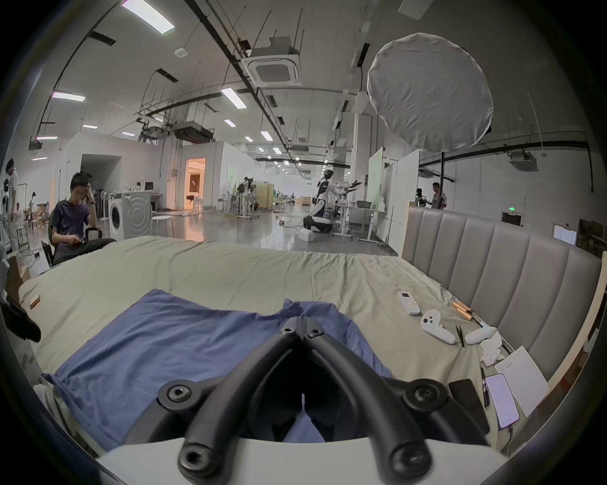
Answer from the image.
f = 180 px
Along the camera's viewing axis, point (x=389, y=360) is 0.318 meters out.
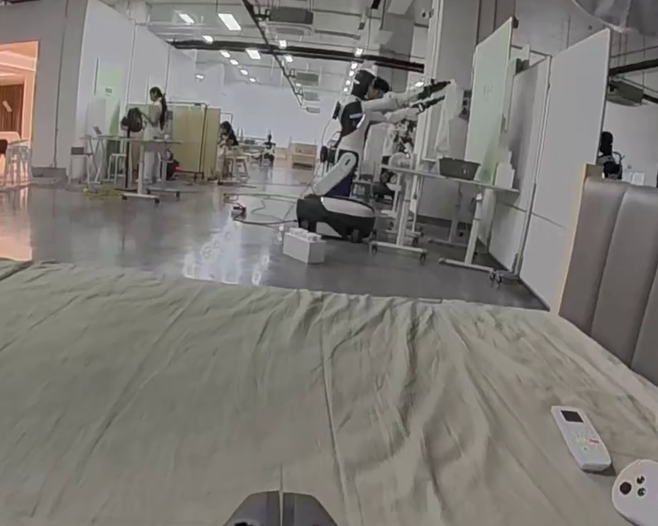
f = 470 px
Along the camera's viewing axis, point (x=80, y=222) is 3.943 meters out.
